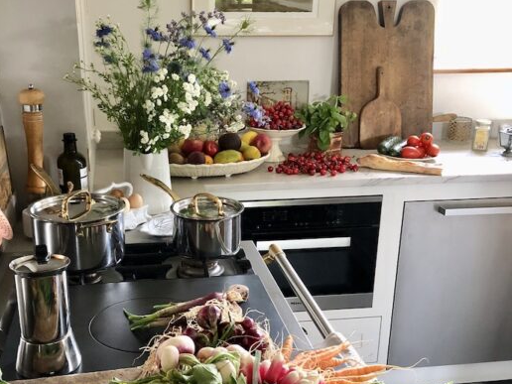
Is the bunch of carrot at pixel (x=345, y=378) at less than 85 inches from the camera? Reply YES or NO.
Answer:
YES
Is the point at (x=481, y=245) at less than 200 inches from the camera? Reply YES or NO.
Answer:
YES
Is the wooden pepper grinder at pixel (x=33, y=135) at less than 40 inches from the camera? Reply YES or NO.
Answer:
NO
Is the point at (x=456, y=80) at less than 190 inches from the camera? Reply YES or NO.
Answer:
YES
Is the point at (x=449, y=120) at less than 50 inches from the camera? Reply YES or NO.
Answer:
NO
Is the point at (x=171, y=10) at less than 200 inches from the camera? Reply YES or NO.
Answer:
YES
